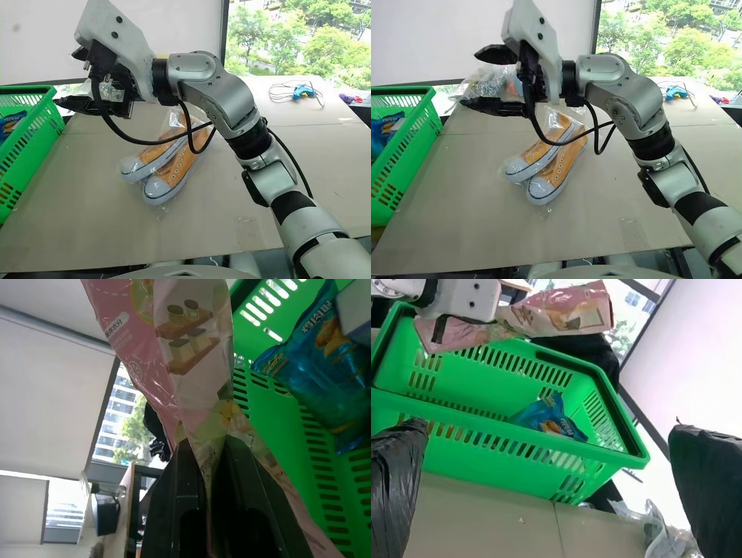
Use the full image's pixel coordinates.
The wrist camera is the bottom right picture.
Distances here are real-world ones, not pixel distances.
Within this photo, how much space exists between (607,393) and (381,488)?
1.990ft

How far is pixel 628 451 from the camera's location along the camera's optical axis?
53.7 centimetres

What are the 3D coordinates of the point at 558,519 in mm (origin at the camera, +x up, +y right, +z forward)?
(-137, 1, 501)

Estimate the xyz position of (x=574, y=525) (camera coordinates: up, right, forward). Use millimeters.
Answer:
(-145, 22, 505)

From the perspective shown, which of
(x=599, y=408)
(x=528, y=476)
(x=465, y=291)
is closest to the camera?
(x=465, y=291)

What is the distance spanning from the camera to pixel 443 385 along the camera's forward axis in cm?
68.1

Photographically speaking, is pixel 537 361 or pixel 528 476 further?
pixel 537 361

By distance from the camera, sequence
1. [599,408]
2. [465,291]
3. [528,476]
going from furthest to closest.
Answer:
[599,408] → [528,476] → [465,291]

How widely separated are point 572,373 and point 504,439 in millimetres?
325

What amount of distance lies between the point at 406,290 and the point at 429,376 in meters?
0.345

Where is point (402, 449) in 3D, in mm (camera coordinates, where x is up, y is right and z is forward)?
(-7, -35, 80)

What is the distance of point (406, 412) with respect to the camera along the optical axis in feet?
1.202

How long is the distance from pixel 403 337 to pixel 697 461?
0.601 m

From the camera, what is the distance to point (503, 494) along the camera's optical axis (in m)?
0.487

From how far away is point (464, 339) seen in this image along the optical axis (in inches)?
16.58

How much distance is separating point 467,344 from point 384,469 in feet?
1.253

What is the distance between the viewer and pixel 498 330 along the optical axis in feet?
1.375

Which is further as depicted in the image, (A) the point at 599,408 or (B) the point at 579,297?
(A) the point at 599,408

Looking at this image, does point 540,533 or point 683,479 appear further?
point 540,533

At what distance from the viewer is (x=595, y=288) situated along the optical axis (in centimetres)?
40.1

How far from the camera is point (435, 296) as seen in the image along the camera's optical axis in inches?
14.35

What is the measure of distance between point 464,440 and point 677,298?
0.841 meters

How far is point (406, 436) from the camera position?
0.085 meters
